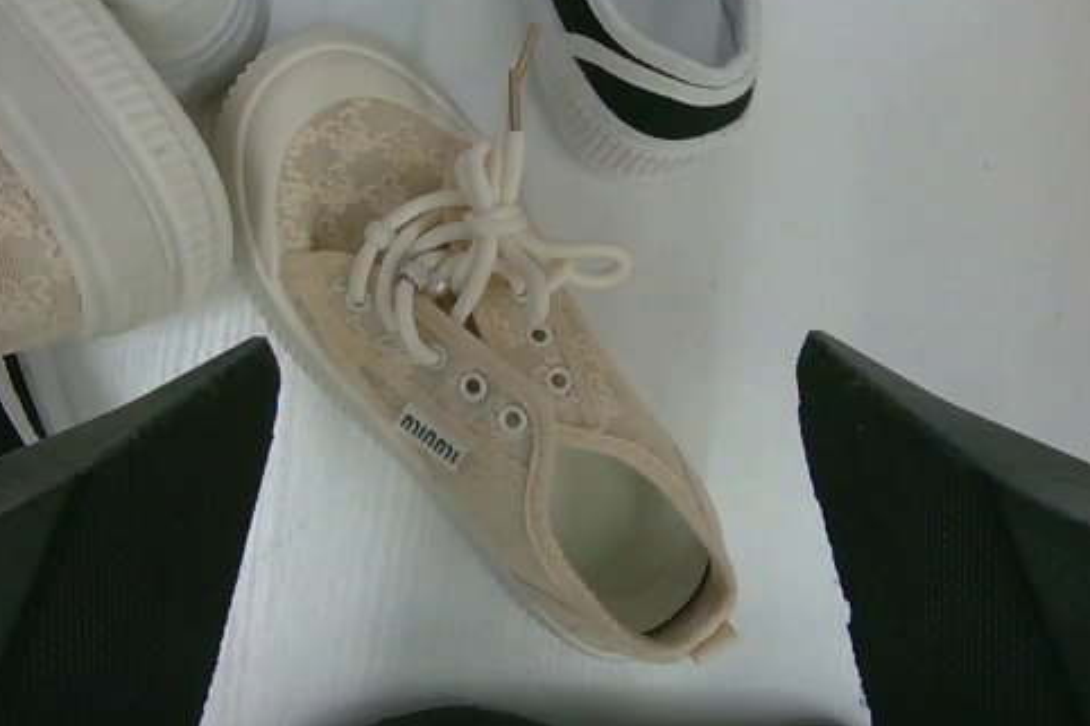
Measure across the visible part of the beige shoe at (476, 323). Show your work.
True size ≈ 22.9 cm
Endpoints: (252, 65), (728, 614)
Size in pixels = √((728 - 252)² + (614 - 65)²) = 727 px
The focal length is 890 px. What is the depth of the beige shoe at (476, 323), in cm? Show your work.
Distance = focal length × true size / size in pixels = 890 × 22.9 / 727 = 28.0 cm
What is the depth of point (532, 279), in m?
0.27
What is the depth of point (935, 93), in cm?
39.2
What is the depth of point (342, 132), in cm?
29.1
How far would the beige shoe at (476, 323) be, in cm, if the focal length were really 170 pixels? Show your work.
Distance = focal length × true size / size in pixels = 170 × 22.9 / 727 = 5.4 cm
